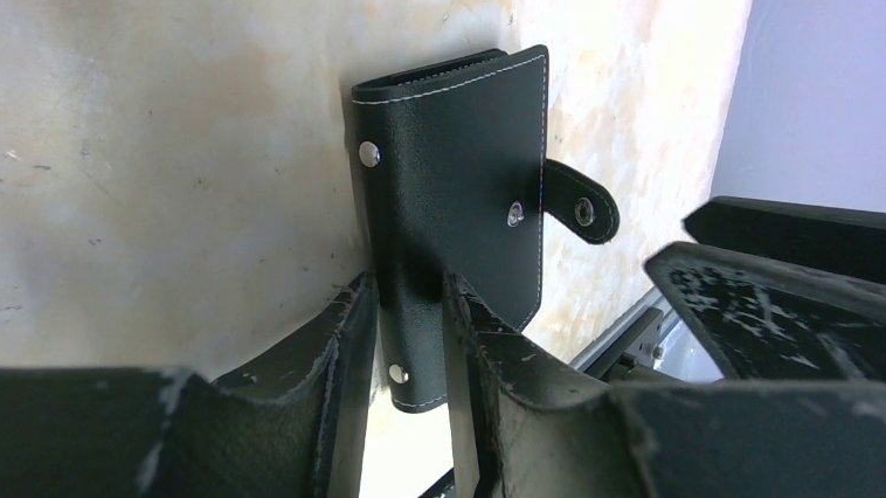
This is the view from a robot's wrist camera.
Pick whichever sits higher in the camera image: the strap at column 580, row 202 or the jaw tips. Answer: The strap at column 580, row 202
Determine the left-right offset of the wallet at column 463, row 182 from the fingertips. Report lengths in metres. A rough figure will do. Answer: 0.02 m right
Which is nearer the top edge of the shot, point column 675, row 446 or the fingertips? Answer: The fingertips
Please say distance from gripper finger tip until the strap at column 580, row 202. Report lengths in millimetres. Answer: 62 mm
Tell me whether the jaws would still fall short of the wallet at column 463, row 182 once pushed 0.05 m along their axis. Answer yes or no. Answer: No
